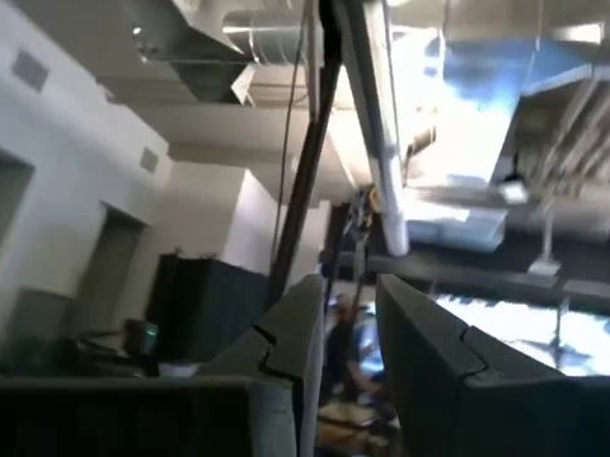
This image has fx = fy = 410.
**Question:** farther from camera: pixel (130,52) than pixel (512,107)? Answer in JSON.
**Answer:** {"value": true}

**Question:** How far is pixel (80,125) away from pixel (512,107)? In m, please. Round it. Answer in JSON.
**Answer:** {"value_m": 3.4}

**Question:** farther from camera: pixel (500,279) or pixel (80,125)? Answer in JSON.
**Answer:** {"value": "pixel (500,279)"}

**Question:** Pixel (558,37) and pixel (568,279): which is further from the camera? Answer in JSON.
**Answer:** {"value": "pixel (568,279)"}

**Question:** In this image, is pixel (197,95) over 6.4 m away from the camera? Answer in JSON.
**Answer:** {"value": false}

